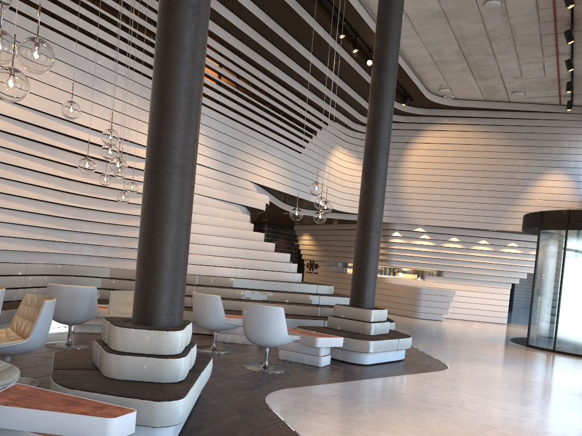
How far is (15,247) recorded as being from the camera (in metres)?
7.18

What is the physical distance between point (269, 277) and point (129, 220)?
8.76 feet

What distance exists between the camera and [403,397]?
5.23m

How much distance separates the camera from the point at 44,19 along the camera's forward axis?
693 centimetres

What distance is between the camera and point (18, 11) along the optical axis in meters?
6.68

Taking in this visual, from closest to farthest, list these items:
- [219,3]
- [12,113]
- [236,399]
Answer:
[236,399] < [12,113] < [219,3]

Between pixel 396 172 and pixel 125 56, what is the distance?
30.9 feet

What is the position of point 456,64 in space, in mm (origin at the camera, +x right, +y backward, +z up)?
(3801, -12628, 3489)

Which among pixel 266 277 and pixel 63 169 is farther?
pixel 266 277

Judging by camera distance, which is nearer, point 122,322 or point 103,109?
point 122,322

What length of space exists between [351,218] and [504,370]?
875cm

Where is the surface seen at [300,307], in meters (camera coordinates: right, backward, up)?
(0.15, -8.97, -1.53)

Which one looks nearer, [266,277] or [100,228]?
[100,228]

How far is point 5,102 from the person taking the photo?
21.3 feet

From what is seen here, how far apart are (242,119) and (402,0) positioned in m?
3.99

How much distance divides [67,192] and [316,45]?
6.07m

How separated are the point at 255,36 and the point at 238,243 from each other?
3.97 meters

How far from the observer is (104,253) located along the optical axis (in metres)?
8.63

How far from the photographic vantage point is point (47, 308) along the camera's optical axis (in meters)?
4.42

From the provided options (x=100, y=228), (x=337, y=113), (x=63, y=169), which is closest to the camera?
(x=63, y=169)

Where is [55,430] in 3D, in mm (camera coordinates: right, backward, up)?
(-1237, -2670, -1110)

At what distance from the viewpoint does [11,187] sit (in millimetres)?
6825

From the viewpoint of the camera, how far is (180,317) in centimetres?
390
